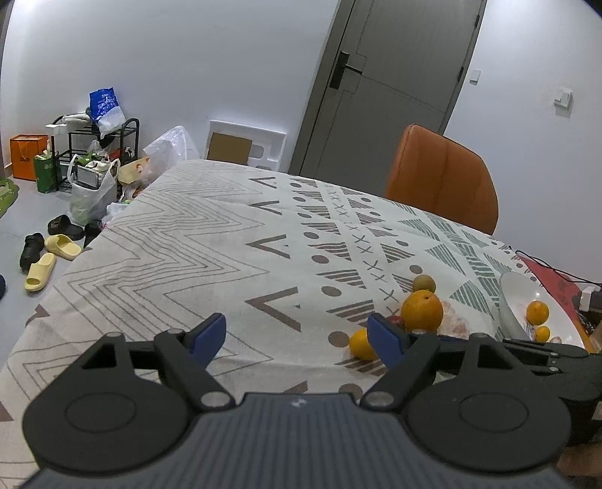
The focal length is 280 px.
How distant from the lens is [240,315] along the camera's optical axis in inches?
7.91

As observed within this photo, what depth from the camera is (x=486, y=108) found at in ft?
3.746

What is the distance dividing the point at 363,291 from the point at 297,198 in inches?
7.52

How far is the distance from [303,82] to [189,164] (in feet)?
4.211

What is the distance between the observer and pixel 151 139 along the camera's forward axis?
1.481m

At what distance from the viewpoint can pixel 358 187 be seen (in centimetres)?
175.1

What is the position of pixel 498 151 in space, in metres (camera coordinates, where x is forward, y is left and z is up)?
(1.080, -1.009, 0.501)

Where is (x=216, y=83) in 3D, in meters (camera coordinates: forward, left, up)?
(1.340, 0.466, 0.956)

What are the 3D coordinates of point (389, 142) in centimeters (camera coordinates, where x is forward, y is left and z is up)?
(159.0, -56.7, 67.8)

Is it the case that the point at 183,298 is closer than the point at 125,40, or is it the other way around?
the point at 183,298

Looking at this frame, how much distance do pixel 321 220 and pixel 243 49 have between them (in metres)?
1.429

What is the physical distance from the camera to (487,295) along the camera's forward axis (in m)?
0.325

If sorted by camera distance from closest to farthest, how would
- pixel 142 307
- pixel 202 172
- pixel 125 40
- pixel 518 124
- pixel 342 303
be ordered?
pixel 142 307 → pixel 342 303 → pixel 202 172 → pixel 518 124 → pixel 125 40

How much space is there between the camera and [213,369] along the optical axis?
161mm

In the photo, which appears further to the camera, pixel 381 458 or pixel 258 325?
pixel 258 325

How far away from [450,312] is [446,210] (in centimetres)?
67.3

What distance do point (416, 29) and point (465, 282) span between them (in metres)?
1.665

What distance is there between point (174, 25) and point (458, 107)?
1.785 metres

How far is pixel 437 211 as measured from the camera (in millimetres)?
814

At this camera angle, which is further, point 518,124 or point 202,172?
point 518,124

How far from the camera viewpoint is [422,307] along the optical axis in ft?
0.743

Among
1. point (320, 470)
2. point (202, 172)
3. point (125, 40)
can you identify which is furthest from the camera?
point (125, 40)

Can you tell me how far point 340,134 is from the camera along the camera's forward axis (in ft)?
5.130
